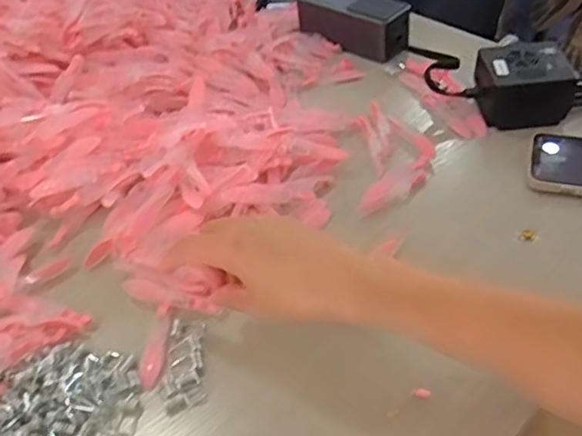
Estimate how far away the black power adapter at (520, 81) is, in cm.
57.2
